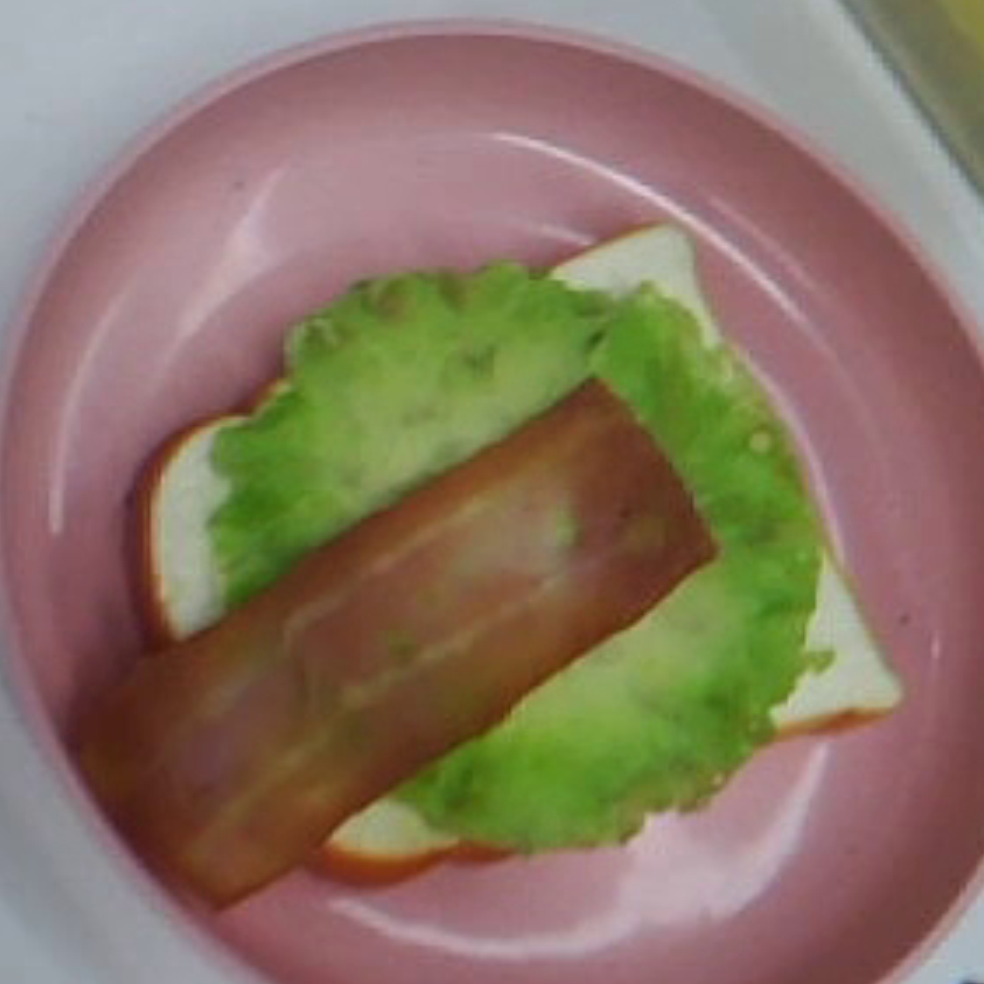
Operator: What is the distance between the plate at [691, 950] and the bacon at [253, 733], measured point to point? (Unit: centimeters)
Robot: 10.1cm.
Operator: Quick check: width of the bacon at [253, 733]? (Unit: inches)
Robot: 1.6in.
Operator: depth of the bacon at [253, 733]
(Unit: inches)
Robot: 11.9in.
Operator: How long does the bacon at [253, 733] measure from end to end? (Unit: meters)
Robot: 0.122m.
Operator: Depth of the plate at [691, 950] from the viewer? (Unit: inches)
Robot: 13.2in.
